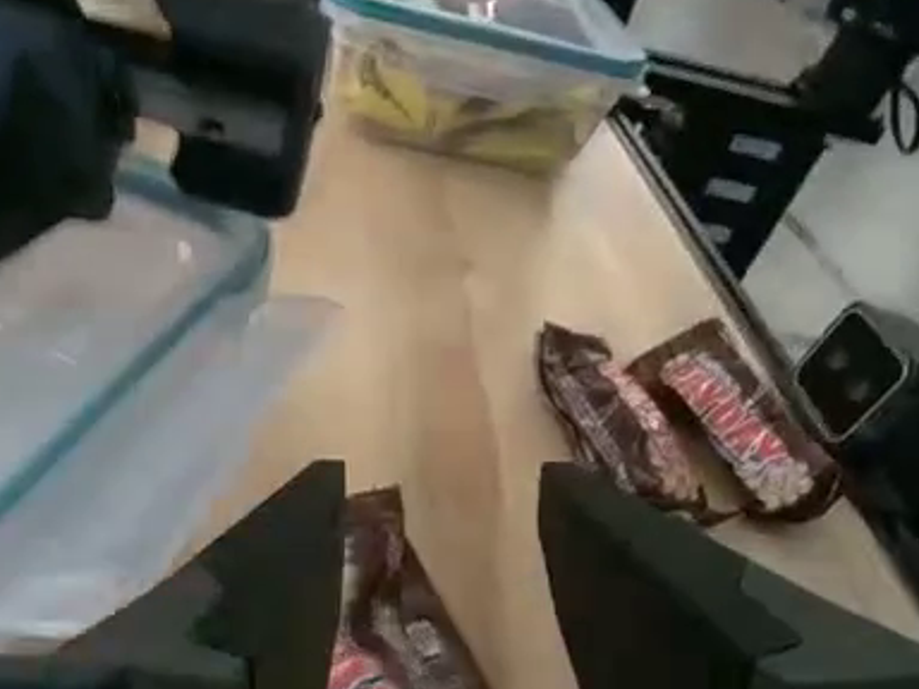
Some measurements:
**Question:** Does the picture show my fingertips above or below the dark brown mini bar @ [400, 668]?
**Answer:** Above.

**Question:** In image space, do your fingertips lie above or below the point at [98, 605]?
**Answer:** Above.

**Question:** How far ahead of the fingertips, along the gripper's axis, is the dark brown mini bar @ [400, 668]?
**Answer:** About 4.2 centimeters.

